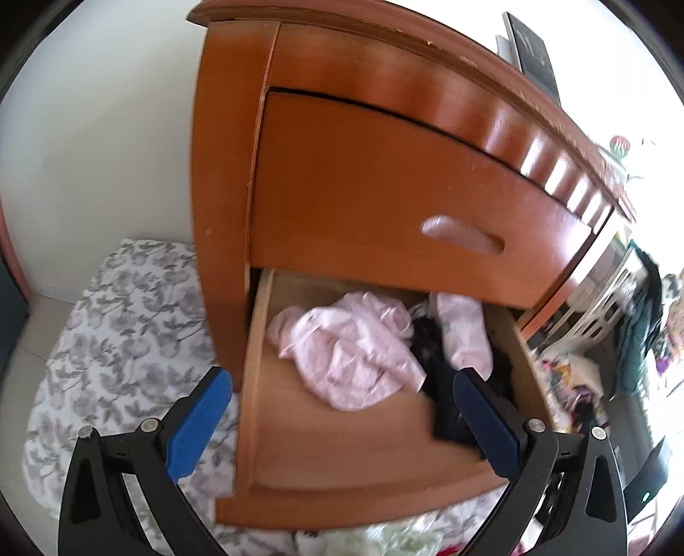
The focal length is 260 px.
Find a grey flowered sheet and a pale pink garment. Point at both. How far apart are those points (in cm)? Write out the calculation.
Grey flowered sheet: at (134, 348), depth ≈ 37.7 cm
Pale pink garment: at (352, 358), depth ≈ 28.1 cm
Difference in the image plane ≈ 40.9 cm
Depth difference = 37.7 − 28.1 = 9.6 cm
Straight-line distance = √(difference in the image plane² + depth difference²) = √(40.9² + 9.6²) = 42.0 cm
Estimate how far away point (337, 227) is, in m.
0.204
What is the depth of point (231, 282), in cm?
22.7
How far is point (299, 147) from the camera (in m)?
0.154
